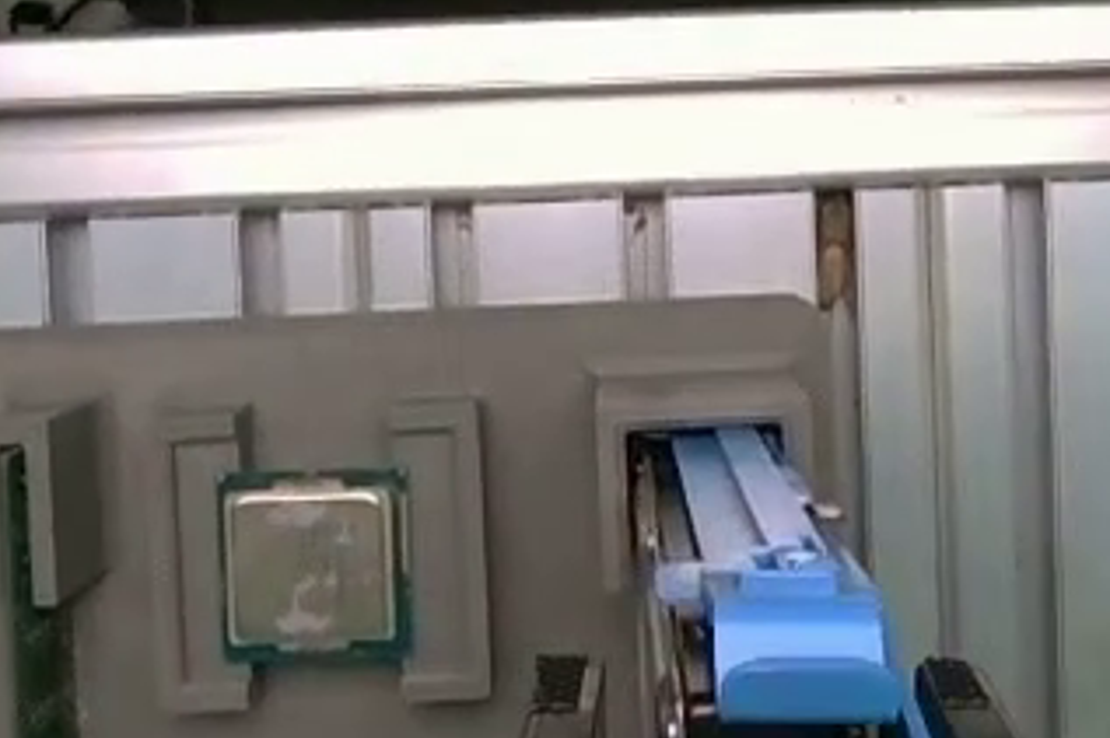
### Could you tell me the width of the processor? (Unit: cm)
3.6 centimeters.

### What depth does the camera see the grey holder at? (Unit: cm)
27.9 centimeters.

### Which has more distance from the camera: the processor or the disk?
The processor.

